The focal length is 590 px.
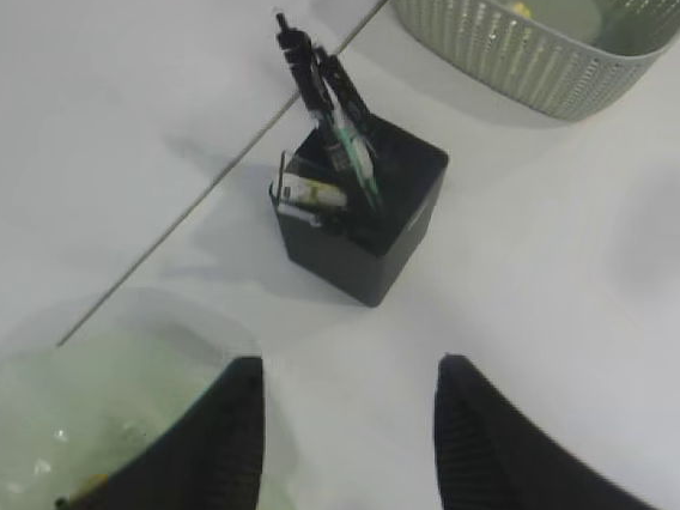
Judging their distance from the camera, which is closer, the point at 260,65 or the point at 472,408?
the point at 472,408

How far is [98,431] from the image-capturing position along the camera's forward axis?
0.367 meters

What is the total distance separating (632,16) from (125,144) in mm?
412

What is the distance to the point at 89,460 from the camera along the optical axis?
0.365 metres

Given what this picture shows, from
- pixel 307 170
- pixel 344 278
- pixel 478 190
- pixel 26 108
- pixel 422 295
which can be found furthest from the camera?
pixel 26 108

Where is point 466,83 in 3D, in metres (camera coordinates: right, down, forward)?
(0.099, -0.135, 0.462)

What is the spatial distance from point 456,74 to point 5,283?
0.365 meters

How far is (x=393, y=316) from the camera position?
397 millimetres

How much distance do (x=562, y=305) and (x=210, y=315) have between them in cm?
23.6

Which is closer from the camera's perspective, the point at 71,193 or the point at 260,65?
the point at 71,193

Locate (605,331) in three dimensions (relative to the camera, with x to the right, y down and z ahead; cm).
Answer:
(17.4, 5.0, 39.1)

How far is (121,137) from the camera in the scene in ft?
1.476

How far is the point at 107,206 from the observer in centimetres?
42.9

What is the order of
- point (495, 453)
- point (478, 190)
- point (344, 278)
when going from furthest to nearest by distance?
1. point (478, 190)
2. point (344, 278)
3. point (495, 453)

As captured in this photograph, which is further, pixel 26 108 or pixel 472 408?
pixel 26 108

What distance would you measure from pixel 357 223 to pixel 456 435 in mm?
230

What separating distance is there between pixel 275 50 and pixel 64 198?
0.200 meters

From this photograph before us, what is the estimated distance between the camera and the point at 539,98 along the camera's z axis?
0.429m

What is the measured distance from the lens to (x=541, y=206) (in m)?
0.424

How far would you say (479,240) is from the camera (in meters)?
0.416

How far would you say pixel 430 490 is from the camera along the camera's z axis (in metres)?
0.360

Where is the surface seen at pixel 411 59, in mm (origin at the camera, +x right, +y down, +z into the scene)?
(57, -157, 472)

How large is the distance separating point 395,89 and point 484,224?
0.131m
